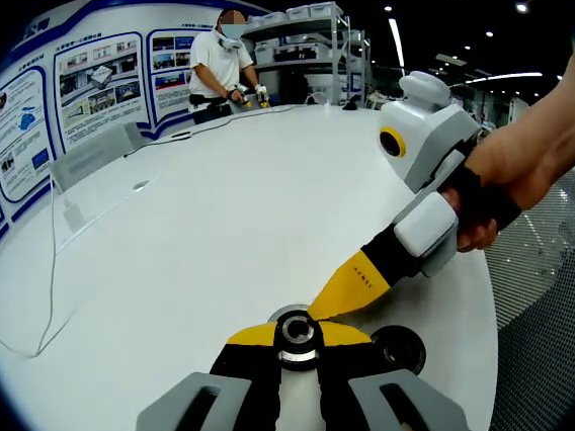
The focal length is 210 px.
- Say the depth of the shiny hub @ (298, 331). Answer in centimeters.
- 11.8 centimeters.
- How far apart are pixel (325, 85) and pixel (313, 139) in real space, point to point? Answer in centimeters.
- 246.4 centimeters.
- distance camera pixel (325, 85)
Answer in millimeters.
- 2448 millimeters.
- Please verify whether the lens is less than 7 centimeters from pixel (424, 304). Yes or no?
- No.
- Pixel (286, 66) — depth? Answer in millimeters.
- 2184 millimeters.
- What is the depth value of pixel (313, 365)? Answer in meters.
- 0.107 meters.
